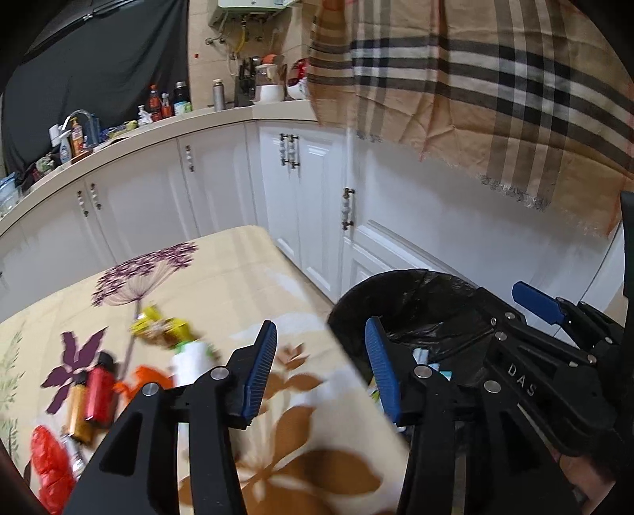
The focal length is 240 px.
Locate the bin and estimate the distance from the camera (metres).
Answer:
(416, 289), 0.362 metres

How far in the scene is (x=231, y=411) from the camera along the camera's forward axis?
0.062m

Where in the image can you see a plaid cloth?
(495, 87)

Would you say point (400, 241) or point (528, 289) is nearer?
point (528, 289)

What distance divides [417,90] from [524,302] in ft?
1.043

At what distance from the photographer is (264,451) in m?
0.115

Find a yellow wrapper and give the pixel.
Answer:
[153,321]

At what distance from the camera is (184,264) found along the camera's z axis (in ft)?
0.859

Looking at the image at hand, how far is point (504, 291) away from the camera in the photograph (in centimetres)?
33.5

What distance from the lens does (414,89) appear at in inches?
10.82

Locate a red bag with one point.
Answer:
(50, 468)

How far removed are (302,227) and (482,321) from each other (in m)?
0.706

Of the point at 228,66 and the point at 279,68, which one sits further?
the point at 228,66

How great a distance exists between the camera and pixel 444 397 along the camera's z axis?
6.2 centimetres

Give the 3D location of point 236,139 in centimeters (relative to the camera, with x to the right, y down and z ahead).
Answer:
(-35.4, -53.1, 87.9)

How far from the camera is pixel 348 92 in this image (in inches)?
15.61

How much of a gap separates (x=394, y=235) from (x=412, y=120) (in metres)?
0.274

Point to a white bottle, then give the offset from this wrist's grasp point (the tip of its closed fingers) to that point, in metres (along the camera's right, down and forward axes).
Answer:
(192,361), offset (-0.085, 0.029, 0.007)

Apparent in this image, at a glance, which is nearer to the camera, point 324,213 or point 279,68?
point 324,213

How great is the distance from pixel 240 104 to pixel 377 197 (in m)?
1.074

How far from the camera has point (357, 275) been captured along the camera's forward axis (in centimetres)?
71.2

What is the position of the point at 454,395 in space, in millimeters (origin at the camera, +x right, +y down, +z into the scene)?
(44, 43, 63)

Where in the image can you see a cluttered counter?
[131, 127]
